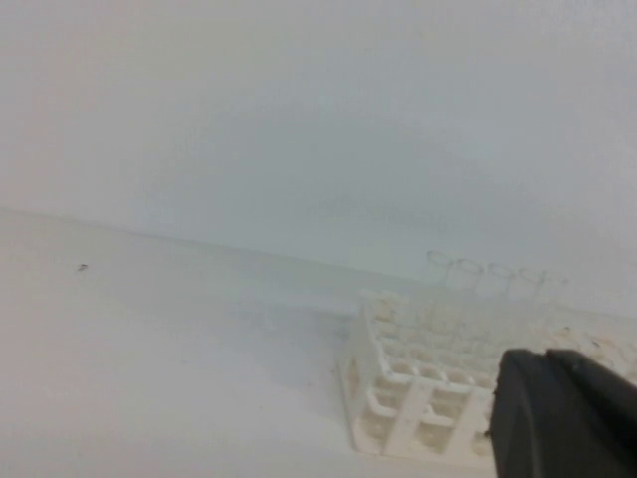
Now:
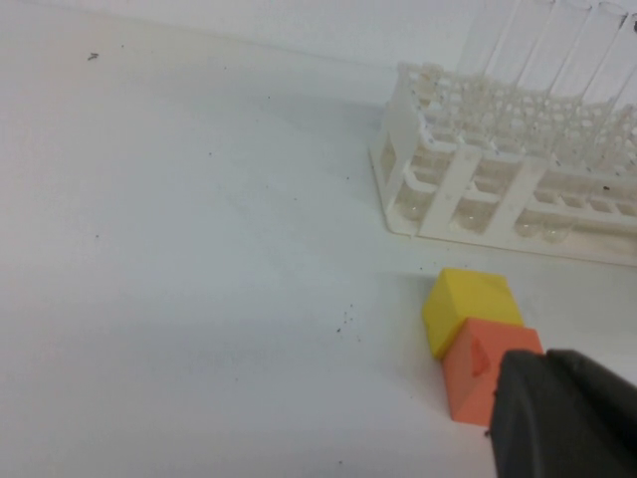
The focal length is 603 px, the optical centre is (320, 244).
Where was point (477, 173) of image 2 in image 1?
[433, 397]
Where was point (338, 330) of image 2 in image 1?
out of view
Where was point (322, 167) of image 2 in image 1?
[294, 381]
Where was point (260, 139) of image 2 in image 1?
[236, 354]
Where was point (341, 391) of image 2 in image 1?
out of view
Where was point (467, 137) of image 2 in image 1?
[421, 367]
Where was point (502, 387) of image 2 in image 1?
on the gripper
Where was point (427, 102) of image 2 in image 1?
[385, 330]
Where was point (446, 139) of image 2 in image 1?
[402, 371]
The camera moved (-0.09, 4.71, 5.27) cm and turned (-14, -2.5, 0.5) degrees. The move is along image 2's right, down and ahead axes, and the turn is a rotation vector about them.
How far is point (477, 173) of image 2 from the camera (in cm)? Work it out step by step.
Match in image 1: (433, 397)
Lens distortion: small
Without the rotation = (433, 397) rotated by (14, 2.5, -0.5) degrees = (457, 246)
Disparity in y = 246 - 173 = 73 px
Pixels from centre = 246 - 244 = 2 px
Depth = (focal length · move down - pixels from centre · move ahead) / disparity = (603 · 4.71 - 2 · 5.27) / 73 = (2840.13 - 10.54) / 73 = 2829.59 / 73 = 38.8 cm
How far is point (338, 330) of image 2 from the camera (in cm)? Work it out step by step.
Match in image 1: out of view, so can't triangulate
Estimated depth ≈ 32.9 cm
